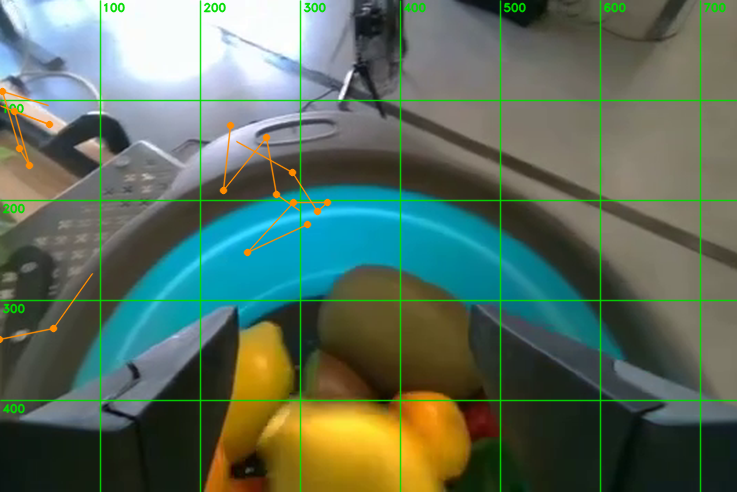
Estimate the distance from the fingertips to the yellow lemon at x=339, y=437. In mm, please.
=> 34
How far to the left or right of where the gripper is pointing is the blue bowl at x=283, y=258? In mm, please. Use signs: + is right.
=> -27
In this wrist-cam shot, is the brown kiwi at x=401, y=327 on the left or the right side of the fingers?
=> right
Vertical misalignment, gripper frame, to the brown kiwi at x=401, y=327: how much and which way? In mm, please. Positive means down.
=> 32
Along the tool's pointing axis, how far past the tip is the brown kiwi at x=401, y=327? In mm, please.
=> 49
